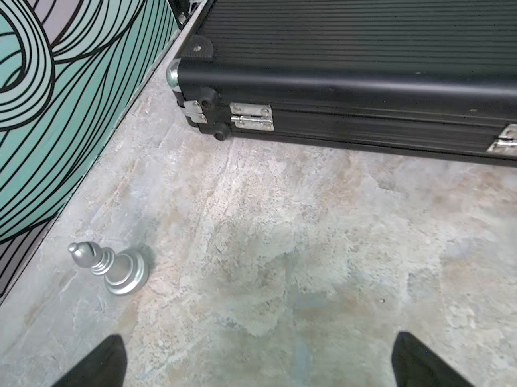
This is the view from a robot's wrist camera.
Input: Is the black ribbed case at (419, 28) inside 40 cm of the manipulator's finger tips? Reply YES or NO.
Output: YES
